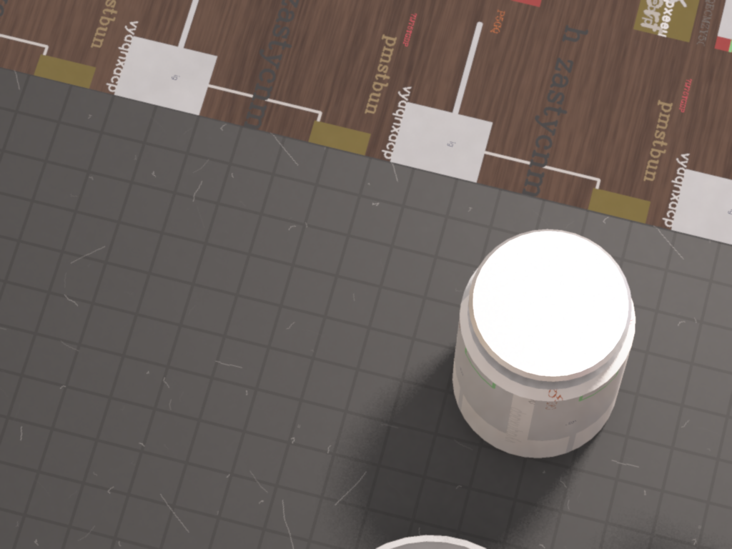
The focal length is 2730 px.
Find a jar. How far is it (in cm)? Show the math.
Position in the image: (542, 343)
Endpoints: (459, 322), (625, 364)
Apparent size = √((625 - 459)² + (364 - 322)²) = 171 px
True size ≈ 8.0 cm
Depth = focal length × true size / apparent size = 2730 × 8.0 / 171 = 127.7 cm
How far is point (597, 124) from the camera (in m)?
2.29
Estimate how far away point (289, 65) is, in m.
2.30
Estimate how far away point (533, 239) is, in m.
1.27
